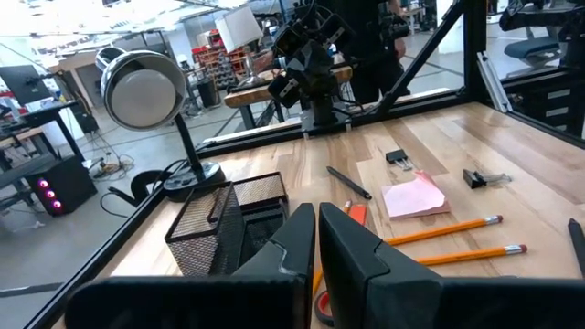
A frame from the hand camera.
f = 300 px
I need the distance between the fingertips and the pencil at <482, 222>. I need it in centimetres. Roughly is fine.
Around 30 centimetres.
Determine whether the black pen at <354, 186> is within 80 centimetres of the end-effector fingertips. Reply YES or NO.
YES.
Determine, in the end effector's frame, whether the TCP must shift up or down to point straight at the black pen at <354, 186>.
Down.
